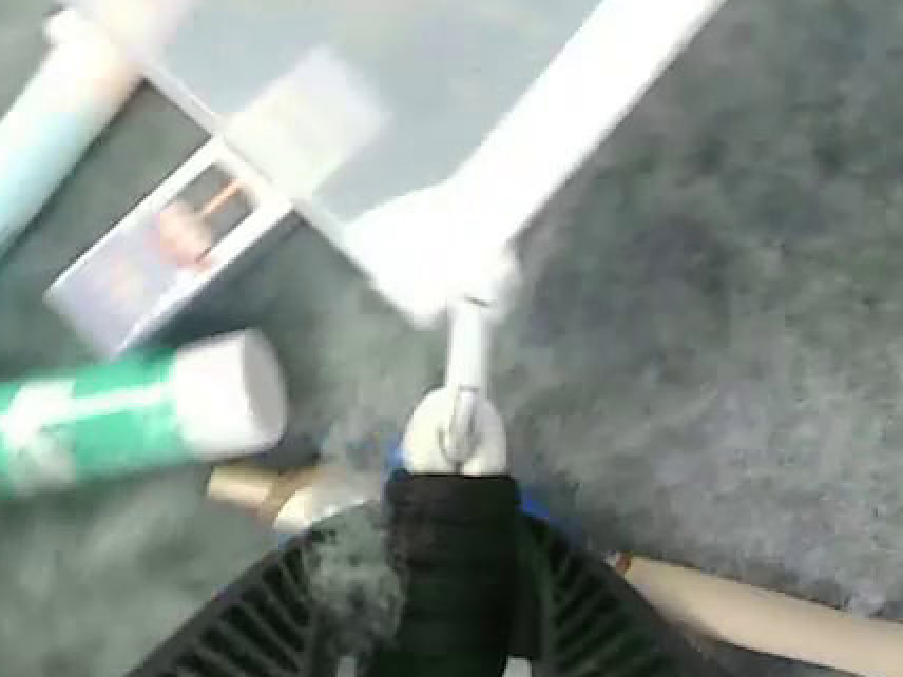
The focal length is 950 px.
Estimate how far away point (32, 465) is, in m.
0.17
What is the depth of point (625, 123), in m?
0.16
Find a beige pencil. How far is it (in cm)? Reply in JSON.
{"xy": [796, 623], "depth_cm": 17.0}
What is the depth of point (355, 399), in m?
0.17
